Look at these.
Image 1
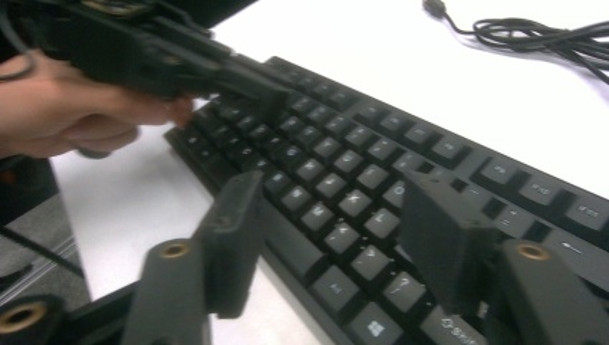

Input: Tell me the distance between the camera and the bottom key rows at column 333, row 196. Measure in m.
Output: 0.173 m
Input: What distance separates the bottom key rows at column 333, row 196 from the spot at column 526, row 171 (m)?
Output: 0.096 m
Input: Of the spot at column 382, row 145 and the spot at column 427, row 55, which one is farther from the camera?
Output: the spot at column 427, row 55
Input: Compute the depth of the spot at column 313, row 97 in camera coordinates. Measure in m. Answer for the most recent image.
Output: 0.241 m
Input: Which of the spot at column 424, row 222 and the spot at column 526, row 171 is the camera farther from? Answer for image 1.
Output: the spot at column 526, row 171
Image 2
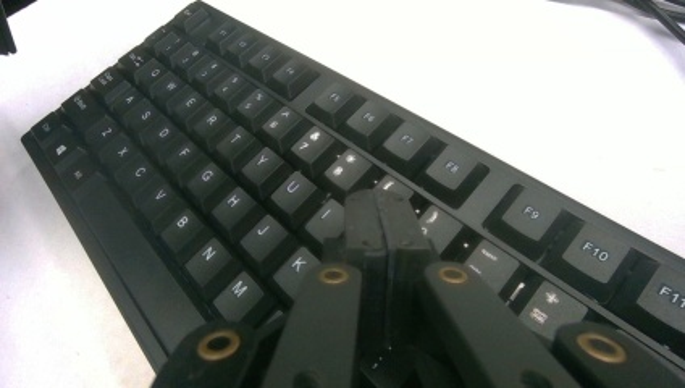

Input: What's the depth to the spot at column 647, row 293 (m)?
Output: 0.089 m
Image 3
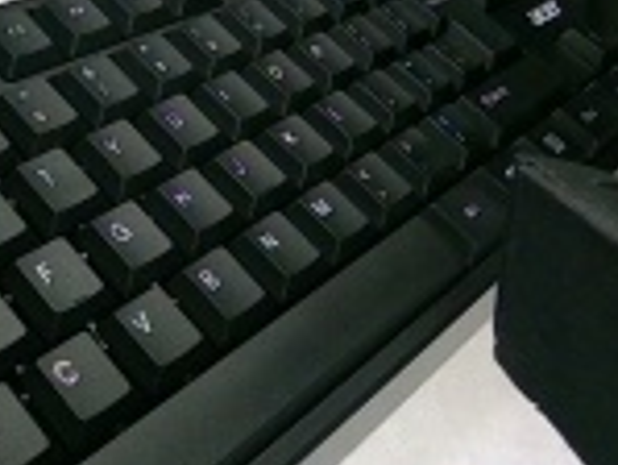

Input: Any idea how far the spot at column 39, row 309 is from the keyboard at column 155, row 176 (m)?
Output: 0.046 m
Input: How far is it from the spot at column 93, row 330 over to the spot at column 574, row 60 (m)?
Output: 0.198 m
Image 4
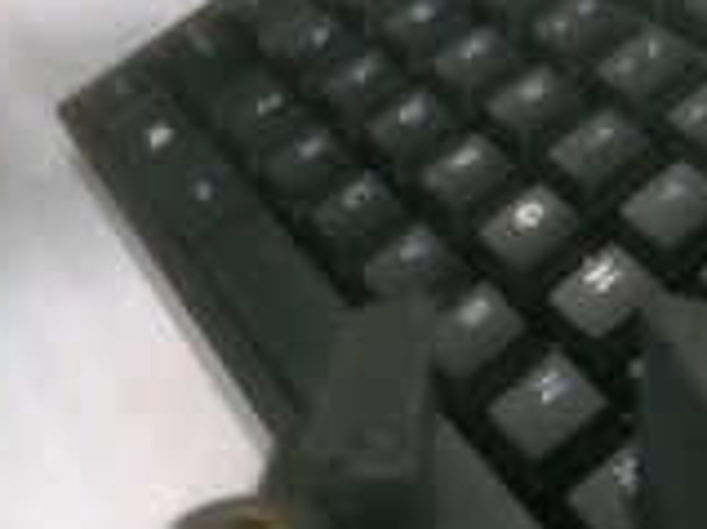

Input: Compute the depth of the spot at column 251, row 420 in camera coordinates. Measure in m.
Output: 0.181 m
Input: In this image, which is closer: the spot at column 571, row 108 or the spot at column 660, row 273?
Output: the spot at column 660, row 273
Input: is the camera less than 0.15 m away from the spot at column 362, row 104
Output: no
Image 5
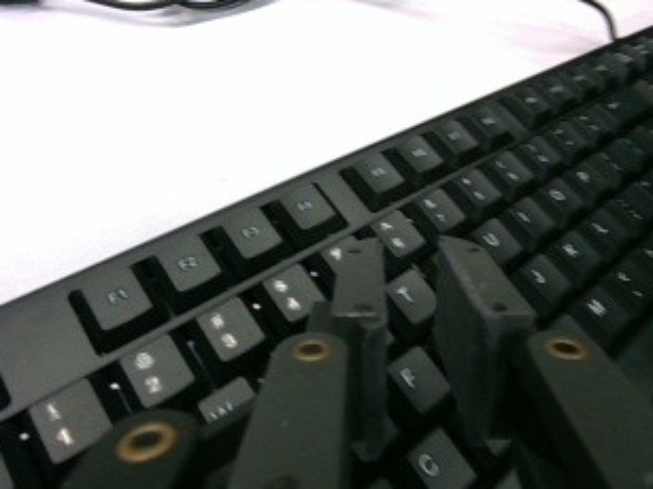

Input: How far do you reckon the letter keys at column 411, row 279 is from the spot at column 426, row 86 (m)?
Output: 0.124 m
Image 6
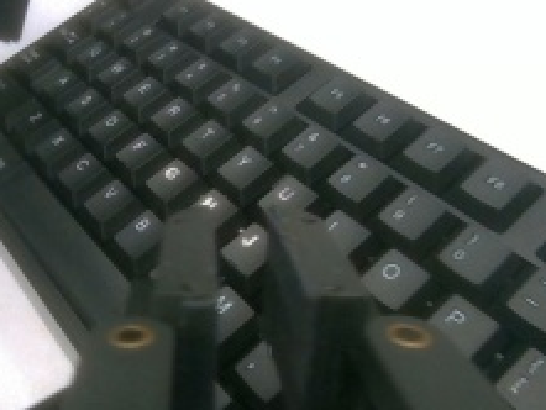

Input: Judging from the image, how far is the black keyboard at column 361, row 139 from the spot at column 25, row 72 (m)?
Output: 0.143 m
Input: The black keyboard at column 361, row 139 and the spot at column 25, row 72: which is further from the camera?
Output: the spot at column 25, row 72
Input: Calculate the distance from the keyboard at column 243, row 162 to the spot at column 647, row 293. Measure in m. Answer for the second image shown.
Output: 0.135 m
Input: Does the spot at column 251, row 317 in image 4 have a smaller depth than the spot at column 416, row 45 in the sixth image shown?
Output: yes
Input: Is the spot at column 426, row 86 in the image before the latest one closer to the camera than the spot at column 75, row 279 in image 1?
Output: yes
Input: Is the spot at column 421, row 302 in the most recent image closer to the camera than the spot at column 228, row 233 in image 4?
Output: yes
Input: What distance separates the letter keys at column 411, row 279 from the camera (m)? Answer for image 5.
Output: 0.134 m
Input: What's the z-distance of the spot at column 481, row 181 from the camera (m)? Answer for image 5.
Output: 0.159 m
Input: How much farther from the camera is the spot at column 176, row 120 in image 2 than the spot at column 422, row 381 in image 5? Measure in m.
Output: 0.046 m
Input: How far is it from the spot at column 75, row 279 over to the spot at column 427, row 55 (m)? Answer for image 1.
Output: 1.236 m
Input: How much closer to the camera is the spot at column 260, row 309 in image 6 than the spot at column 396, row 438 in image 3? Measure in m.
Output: 0.060 m
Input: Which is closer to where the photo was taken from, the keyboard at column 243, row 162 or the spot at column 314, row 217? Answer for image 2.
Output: the spot at column 314, row 217
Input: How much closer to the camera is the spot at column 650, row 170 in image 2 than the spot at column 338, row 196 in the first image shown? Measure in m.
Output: 0.046 m
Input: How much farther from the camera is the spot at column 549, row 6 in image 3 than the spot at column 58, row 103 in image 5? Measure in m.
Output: 0.142 m
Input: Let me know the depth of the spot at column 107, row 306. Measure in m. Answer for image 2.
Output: 0.144 m
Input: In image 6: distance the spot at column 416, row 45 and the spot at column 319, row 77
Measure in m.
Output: 0.059 m
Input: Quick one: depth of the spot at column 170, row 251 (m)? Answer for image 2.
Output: 0.130 m
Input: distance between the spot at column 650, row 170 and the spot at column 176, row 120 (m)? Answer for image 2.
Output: 0.196 m
